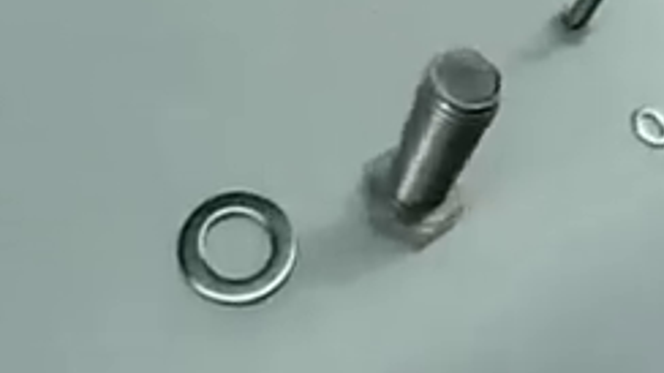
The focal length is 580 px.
Q: 1.5 centimetres of clearance, enough for the washer at pixel [219, 287]?
A: Nope
